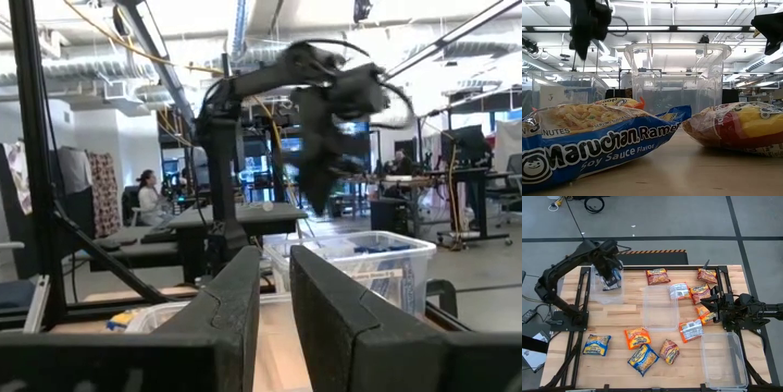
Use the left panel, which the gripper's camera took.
Which is closer to the camera if you compare the point at (135,68) and the point at (332,353)?
(a) the point at (135,68)
(b) the point at (332,353)
Answer:
b
How far is the point at (427,30) from where the picture was taken?
(a) 457 centimetres
(b) 208 centimetres
(c) 140 centimetres
(d) 308 centimetres
Answer:
a
The point at (497,298) closer than the point at (206,24)?
(a) No
(b) Yes
Answer:
b
Is the point at (475,139) in front of the point at (113,268), as seen from the camera?
(a) Yes
(b) No
Answer:
b
Now find how far the point at (206,24) is from the point at (427,30).
(a) 451 centimetres
(b) 1160 centimetres
(c) 281 centimetres
(d) 723 centimetres
Answer:
c
Quick check: how far is the point at (135,68) from the point at (497,298)?
(a) 753 centimetres
(b) 2232 centimetres
(c) 438 centimetres
(d) 1297 centimetres
Answer:
c
Give me the direct distance from the point at (475,139) to the point at (332,353).
(a) 1050 centimetres
(b) 2289 centimetres
(c) 482 centimetres
(d) 221 centimetres
Answer:
c
